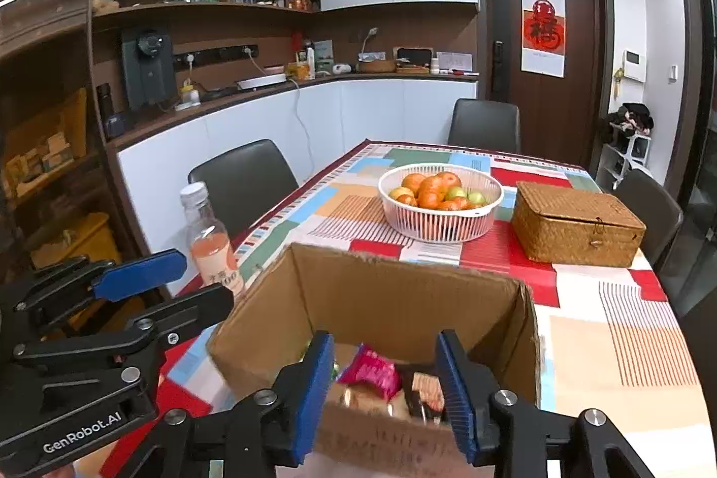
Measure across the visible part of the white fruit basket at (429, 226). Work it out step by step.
Physical size ≈ 21.2 cm
Edge pixels: (381, 200), (498, 205)
Apparent size = √((498 - 381)² + (205 - 200)²) = 117 px
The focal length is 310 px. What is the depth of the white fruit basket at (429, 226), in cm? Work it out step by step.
Distance from the camera = focal length × physical size / apparent size = 310 × 21.2 / 117 = 56.2 cm
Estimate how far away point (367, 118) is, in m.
1.95
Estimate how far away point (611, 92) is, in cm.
153.1
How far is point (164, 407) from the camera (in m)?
0.28
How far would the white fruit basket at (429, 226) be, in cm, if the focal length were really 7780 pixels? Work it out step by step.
Distance from the camera = focal length × physical size / apparent size = 7780 × 21.2 / 117 = 1409.7 cm
